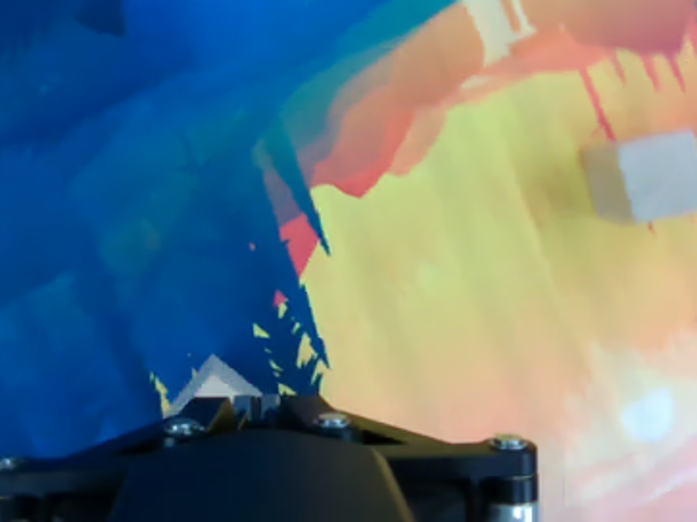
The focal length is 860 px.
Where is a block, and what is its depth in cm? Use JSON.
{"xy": [646, 169], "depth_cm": 31.2}
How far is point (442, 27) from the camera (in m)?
0.335
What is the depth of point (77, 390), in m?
0.331
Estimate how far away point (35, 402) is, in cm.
33.0
